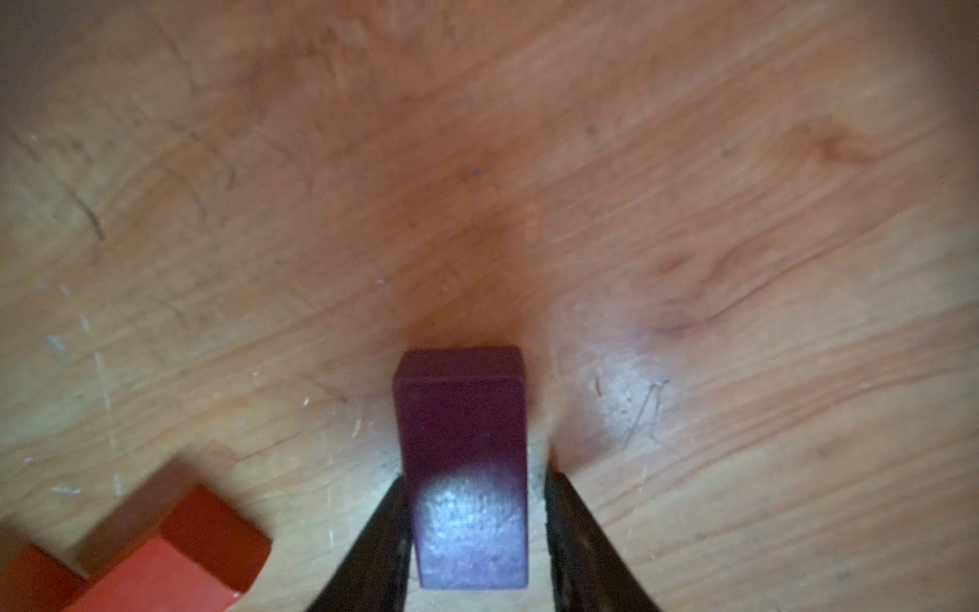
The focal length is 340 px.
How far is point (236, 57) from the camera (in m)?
0.071
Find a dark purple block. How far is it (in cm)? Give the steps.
Position in the image: (460, 402)
Endpoints: (404, 471), (526, 466)
Span in the image = sqrt((526 - 404)^2 + (471 - 466)^2) = 122 px
Real span ≈ 2.8 cm
Distance from the camera = focal length * real span / span in the image = 340 * 2.8 / 122 = 7.8 cm
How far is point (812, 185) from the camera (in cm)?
7.4
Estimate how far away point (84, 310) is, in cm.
8.8
